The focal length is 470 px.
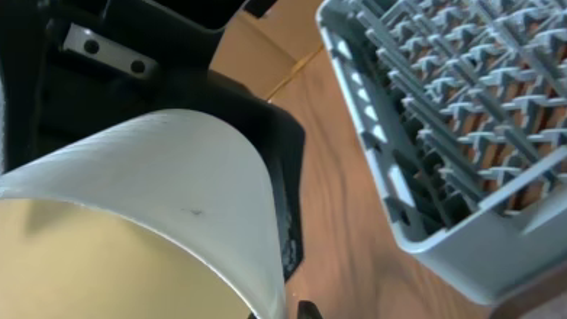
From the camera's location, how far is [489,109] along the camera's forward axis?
452mm

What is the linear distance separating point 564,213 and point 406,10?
0.42 metres

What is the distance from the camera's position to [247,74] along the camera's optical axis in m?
0.91

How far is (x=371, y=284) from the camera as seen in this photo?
0.50 metres

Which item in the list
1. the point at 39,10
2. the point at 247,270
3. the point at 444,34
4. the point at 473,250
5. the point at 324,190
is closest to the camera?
the point at 247,270

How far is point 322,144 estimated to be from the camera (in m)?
0.71

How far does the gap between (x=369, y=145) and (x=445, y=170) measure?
0.252 feet

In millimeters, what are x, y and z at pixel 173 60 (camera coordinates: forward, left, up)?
(193, 45, 41)

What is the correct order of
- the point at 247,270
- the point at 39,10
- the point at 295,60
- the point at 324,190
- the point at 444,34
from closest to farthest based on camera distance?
the point at 247,270 → the point at 39,10 → the point at 444,34 → the point at 324,190 → the point at 295,60

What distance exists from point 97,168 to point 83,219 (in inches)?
1.86

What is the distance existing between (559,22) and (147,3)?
0.44m

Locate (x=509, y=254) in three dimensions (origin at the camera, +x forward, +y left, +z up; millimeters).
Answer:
(348, -168, -71)

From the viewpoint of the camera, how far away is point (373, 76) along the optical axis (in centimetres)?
64.4

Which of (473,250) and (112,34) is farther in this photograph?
(473,250)

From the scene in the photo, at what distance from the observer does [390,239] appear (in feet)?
1.68

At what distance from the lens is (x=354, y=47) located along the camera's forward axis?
0.69m

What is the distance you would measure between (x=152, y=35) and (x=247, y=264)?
13.4 cm

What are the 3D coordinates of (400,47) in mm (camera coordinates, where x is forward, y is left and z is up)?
(647, -160, 153)

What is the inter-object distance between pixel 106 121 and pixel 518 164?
14.42 inches

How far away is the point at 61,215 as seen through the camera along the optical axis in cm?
11.6

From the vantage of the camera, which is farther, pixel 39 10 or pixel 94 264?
pixel 39 10

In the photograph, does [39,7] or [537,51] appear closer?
[39,7]

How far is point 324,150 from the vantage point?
705mm
